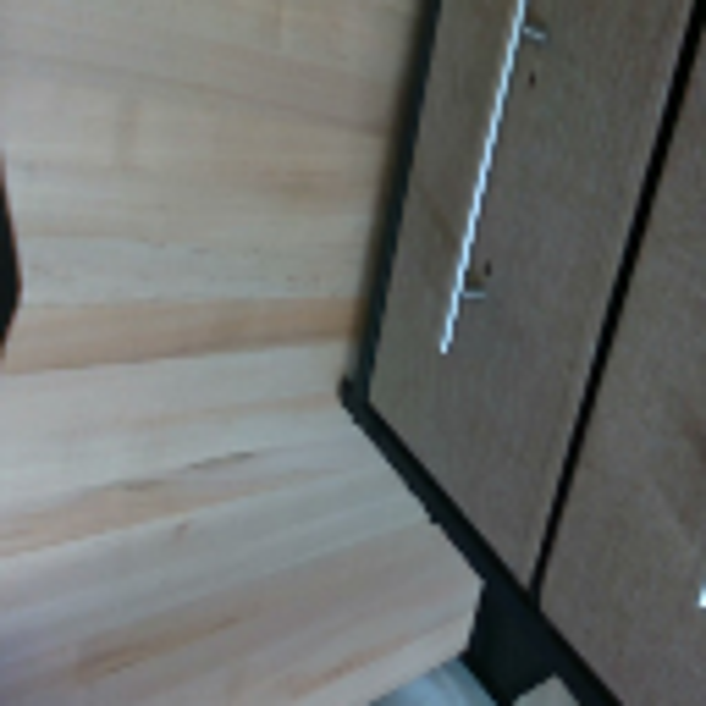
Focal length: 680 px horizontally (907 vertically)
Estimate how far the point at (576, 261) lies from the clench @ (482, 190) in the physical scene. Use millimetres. 92
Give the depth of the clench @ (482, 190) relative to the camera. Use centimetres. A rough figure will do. 52
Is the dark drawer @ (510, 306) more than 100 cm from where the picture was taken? No
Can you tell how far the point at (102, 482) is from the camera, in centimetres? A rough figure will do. 53
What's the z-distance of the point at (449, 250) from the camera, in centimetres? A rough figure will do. 54
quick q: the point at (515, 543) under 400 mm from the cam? No
